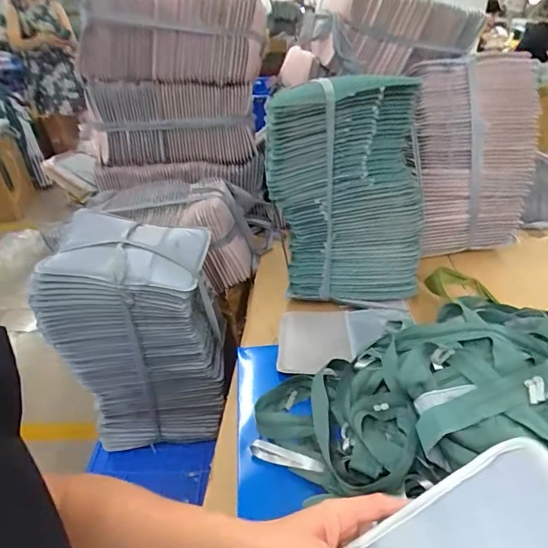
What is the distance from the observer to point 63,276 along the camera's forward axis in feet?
2.307

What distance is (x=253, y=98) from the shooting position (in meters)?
1.207

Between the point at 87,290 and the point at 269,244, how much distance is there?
1.822 ft

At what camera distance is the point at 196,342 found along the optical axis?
82.0cm

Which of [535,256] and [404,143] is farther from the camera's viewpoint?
[535,256]

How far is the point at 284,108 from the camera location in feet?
2.427

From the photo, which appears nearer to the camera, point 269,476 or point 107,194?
point 269,476

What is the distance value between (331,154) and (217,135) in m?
0.490

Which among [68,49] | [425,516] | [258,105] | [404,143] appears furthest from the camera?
[68,49]

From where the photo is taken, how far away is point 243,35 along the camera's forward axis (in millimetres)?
996

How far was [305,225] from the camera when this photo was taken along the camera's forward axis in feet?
2.896

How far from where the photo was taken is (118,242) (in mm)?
766

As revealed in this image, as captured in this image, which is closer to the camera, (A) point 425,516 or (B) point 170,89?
(A) point 425,516

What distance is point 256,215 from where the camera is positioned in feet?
4.104

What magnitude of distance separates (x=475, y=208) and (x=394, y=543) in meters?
0.872

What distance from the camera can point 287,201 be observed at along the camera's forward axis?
84.4cm

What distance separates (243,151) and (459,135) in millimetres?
582

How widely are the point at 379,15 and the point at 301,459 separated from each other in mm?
1022

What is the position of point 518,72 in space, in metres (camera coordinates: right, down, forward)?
(0.564, -0.467, 0.917)

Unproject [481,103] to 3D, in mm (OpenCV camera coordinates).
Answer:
(493, -404, 943)

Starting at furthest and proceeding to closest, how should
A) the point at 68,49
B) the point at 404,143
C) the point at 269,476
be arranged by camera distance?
the point at 68,49 → the point at 404,143 → the point at 269,476

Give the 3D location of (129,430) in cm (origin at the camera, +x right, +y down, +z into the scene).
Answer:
(-34.3, 37.3, 95.7)

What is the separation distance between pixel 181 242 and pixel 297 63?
0.689 meters
